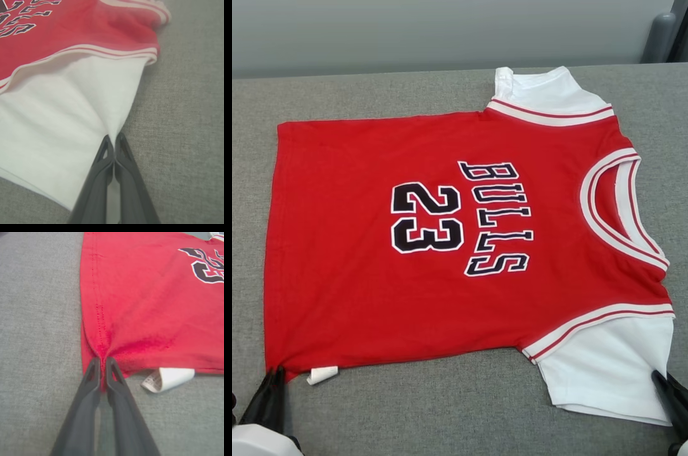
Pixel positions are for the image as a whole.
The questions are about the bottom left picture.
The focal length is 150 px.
Can I get the width of the white care label located at <168, 378>?

15 millimetres

How far are the white care label located at <168, 378> and the red cloth located at <105, 344> from each other?

47 millimetres

How far into the scene is the red cloth located at <105, 344>, counting from the camera?

109 millimetres

